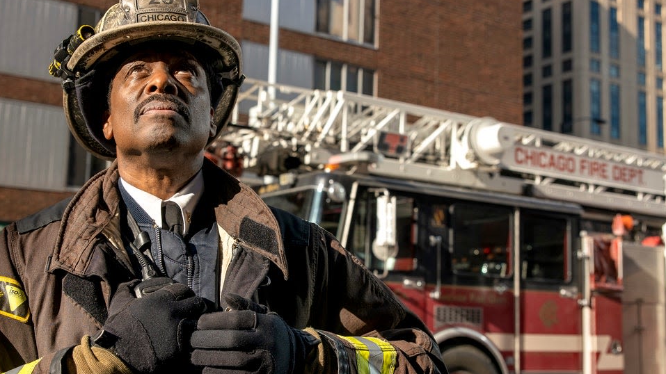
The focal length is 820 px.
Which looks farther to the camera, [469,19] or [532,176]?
[469,19]

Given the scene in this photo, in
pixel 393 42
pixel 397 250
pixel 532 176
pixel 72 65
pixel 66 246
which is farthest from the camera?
pixel 393 42

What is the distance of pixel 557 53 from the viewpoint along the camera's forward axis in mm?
63763

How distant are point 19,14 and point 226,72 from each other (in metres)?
18.6

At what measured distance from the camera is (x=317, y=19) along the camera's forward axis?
23.7 metres

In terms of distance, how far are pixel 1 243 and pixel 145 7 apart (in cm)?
65

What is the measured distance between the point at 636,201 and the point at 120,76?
28.4 ft

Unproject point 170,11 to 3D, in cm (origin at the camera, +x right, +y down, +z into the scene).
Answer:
(-39, -42, 197)

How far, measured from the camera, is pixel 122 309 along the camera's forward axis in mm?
1569

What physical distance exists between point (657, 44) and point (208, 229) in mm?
66001

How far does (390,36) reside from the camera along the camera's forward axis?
24515mm

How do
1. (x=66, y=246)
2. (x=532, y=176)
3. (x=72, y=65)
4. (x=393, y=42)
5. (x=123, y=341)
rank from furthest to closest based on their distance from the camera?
(x=393, y=42) > (x=532, y=176) > (x=72, y=65) > (x=66, y=246) > (x=123, y=341)

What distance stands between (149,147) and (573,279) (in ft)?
23.5

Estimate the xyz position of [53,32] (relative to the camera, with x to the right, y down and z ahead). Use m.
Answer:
(-6.70, -3.72, 19.51)

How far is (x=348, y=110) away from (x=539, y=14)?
60509mm

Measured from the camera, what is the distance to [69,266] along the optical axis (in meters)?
1.71

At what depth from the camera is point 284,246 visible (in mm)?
1983

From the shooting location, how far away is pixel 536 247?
8.22 meters

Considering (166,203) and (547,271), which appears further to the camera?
(547,271)

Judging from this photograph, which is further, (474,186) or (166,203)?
(474,186)

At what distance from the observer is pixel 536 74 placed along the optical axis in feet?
219

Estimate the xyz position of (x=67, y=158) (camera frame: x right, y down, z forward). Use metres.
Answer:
(-6.35, -0.69, 19.40)

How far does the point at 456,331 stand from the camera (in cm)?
730
